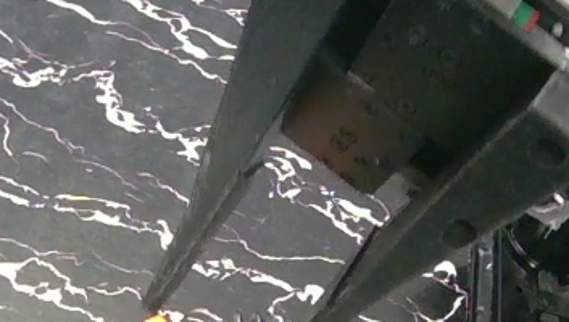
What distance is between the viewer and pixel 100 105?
19.23 inches

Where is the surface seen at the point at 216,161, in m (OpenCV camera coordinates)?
(-0.019, 0.001, 0.192)

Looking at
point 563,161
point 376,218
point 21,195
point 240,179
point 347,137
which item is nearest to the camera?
point 563,161

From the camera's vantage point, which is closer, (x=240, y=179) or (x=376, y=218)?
(x=240, y=179)

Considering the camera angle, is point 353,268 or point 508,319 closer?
point 353,268

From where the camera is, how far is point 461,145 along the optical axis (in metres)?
0.194

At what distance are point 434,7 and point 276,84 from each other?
0.042 m

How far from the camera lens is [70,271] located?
0.385 m

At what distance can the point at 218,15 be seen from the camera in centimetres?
61.1

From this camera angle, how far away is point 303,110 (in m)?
0.222

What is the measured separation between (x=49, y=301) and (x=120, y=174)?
10.8 centimetres

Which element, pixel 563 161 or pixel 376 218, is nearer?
pixel 563 161

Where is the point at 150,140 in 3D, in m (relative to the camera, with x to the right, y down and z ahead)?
(-0.092, -0.013, 0.479)

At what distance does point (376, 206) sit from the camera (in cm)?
50.2

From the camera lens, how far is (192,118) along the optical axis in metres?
0.509

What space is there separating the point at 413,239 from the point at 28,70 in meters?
0.384

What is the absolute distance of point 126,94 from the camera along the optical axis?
506mm

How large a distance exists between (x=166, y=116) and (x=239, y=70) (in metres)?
0.327

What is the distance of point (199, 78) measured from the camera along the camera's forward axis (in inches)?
21.41

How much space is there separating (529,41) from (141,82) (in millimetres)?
393

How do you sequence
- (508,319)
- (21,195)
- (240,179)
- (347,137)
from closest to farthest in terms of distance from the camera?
(240,179)
(347,137)
(21,195)
(508,319)

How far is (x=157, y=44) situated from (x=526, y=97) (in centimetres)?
42.6

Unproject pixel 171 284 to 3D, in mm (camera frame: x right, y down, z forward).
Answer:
(-34, 37, 208)
